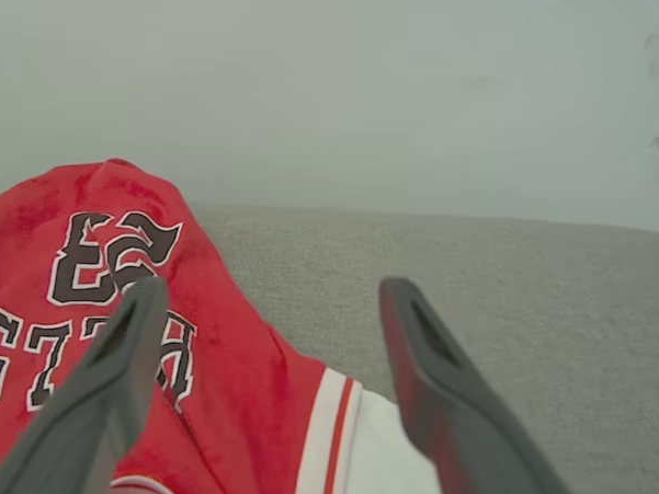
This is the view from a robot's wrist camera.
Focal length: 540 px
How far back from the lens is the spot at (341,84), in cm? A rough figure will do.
approximately 56cm
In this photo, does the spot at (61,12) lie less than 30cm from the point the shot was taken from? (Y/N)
N
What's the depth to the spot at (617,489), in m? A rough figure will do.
approximately 0.24m
